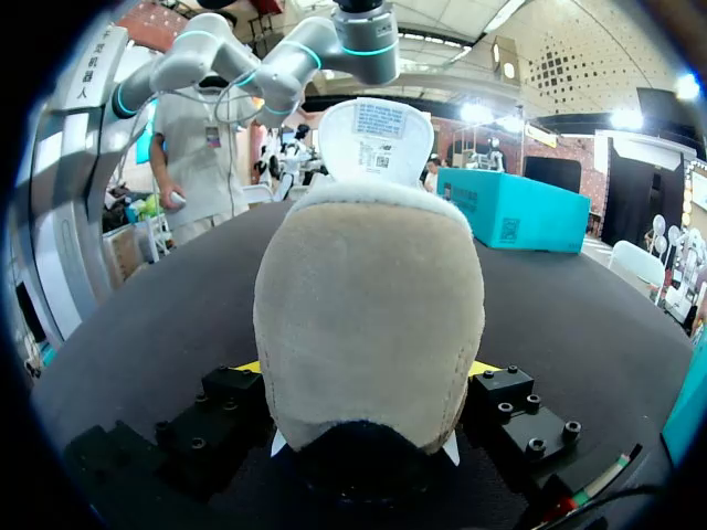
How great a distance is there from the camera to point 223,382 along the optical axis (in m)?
0.067

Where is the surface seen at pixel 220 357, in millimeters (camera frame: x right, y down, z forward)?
(-116, 67, 147)

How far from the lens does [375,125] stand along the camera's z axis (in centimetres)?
13.4

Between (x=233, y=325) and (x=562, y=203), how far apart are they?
0.585m

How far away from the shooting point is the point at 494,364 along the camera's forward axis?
0.147 metres

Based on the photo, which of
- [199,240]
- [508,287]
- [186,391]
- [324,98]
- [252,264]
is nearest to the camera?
[186,391]

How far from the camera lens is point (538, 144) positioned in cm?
413.7

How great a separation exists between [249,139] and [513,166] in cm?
609.9

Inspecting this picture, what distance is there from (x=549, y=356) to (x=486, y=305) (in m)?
0.091

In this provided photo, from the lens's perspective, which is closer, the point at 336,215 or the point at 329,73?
the point at 336,215

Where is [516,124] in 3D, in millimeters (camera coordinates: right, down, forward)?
(3880, -3881, 4282)

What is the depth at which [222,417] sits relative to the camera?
0.053 meters

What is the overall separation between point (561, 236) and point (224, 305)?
61.0cm

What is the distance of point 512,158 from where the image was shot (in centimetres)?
465.9

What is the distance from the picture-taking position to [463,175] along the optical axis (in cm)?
47.7

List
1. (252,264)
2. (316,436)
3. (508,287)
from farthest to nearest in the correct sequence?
(252,264) → (508,287) → (316,436)

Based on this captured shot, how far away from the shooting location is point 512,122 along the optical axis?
14.189 feet

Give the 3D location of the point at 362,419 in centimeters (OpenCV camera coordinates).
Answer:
(-0.2, 3.9, 5.2)

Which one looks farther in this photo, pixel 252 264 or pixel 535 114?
pixel 535 114

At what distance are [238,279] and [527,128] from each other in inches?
271.74

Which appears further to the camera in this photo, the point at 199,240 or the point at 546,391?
the point at 199,240

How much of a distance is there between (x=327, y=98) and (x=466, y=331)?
786.4 centimetres

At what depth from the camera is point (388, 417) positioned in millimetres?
53
